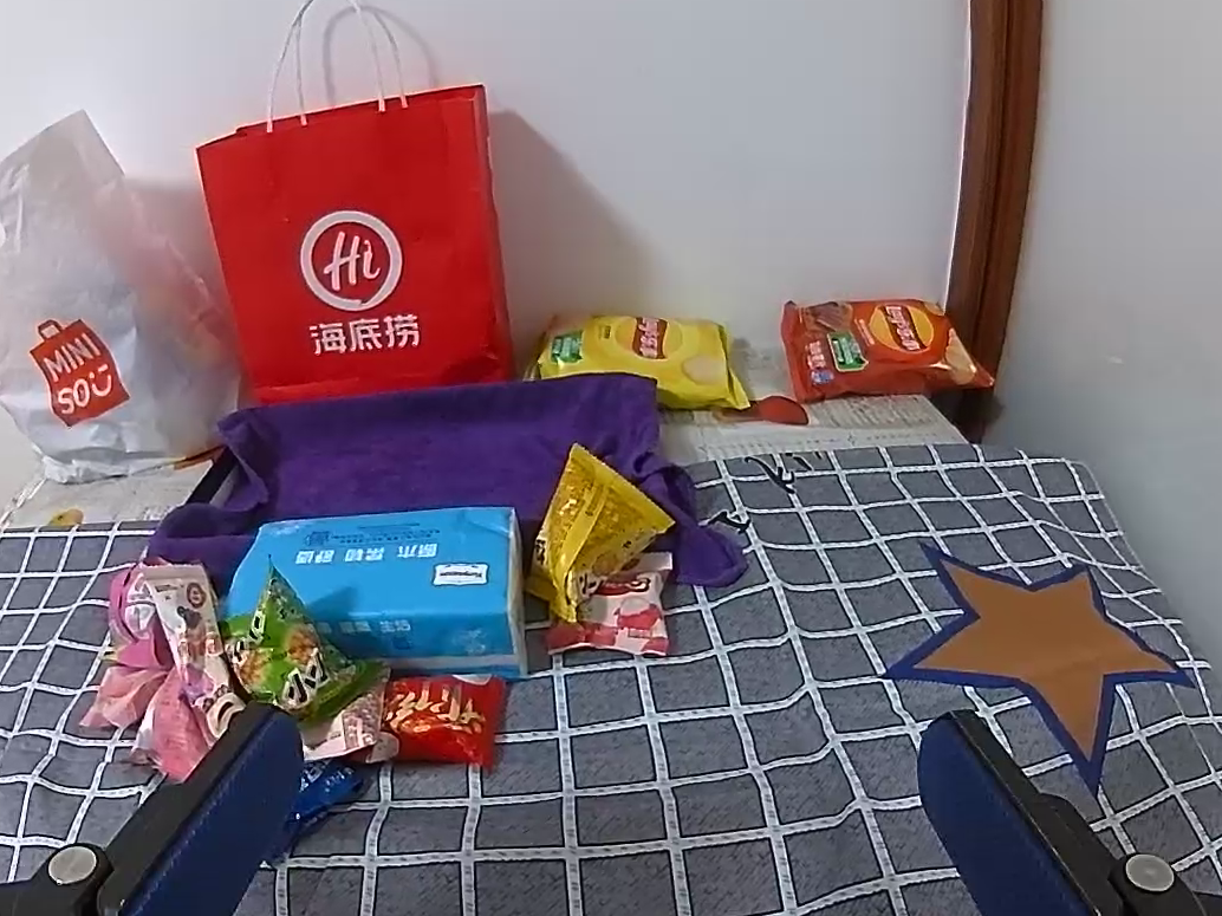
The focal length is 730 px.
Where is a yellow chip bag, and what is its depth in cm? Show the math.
Pixel: (686, 357)
Endpoints: (539, 354), (731, 367)
Apparent size = √((731 - 539)² + (367 - 354)²) = 192 px
Physical size ≈ 16.6 cm
Distance = focal length · physical size / apparent size = 730 · 16.6 / 192 = 63.1 cm
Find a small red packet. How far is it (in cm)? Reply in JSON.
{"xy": [435, 714], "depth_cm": 32.0}
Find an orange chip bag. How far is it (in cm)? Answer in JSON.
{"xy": [889, 346], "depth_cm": 63.4}
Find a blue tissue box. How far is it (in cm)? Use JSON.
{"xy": [422, 586], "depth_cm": 34.4}
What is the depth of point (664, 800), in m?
0.297
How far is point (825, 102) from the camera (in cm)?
57.8
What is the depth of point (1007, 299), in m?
0.641
